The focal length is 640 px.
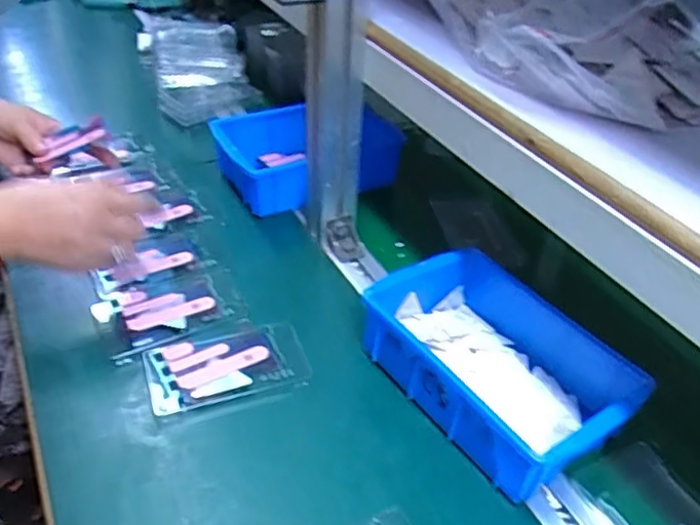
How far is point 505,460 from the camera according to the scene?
1.437 feet

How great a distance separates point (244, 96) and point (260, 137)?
0.16 metres

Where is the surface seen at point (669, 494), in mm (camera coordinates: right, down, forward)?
(232, 169, 465)

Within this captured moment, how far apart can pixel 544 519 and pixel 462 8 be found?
1.305ft

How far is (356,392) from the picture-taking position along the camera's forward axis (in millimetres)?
531

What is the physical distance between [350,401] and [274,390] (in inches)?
2.47

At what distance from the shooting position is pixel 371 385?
0.54 meters

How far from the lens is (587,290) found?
868 mm

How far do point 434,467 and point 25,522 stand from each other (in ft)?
2.90

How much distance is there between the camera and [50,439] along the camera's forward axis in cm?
47.2

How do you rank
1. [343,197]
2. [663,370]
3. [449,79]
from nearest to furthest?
[449,79]
[343,197]
[663,370]

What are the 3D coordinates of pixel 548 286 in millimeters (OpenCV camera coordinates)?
(275, 33, 887)

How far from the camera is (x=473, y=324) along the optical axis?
0.58 metres

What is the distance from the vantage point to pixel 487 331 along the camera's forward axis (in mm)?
575

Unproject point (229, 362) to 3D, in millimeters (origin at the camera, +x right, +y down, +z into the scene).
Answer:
(-101, 84, 535)

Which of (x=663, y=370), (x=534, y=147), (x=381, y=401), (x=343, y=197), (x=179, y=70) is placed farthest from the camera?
(x=179, y=70)

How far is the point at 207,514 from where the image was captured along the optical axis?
1.438ft

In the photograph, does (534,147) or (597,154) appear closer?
(534,147)

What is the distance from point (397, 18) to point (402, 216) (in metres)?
0.24

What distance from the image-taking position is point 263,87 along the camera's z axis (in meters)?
0.94

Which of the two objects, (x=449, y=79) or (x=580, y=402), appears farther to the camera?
(x=580, y=402)

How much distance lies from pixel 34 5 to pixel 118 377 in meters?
1.01

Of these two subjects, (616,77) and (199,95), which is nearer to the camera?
(616,77)
